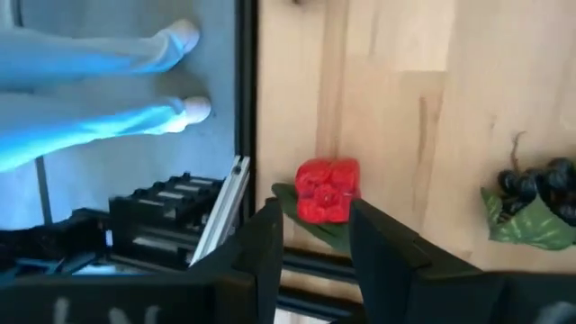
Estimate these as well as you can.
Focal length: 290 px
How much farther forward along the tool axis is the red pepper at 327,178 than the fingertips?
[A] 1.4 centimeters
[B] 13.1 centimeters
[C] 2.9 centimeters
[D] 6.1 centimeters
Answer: B
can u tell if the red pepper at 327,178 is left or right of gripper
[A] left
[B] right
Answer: B
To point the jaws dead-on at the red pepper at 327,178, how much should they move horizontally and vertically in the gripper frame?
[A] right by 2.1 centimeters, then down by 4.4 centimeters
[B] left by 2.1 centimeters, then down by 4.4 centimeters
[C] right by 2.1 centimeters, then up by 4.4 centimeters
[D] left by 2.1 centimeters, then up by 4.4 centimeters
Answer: A
